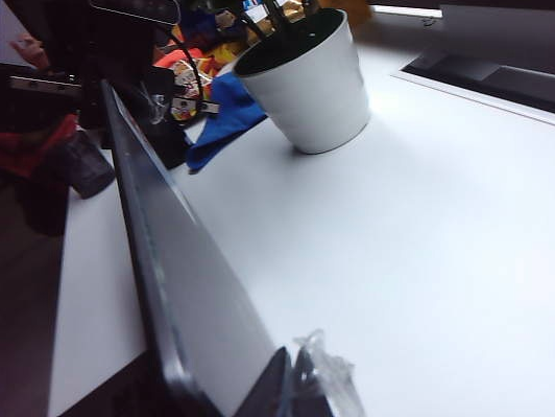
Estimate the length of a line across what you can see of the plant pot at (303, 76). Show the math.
Physical span ≈ 13.0 cm
Edge pixels: (265, 111), (358, 63)
Span in the image = sqrt((358 - 265)^2 + (111 - 63)^2) = 105 px
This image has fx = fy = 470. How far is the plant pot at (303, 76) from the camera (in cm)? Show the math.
Distance from the camera = focal length * physical span / span in the image = 470 * 13.0 / 105 = 58.2 cm
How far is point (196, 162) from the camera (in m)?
0.751
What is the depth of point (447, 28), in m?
0.721
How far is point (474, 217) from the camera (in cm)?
41.5
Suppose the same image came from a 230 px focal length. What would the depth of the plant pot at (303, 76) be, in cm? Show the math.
Distance from the camera = focal length * physical span / span in the image = 230 * 13.0 / 105 = 28.5 cm
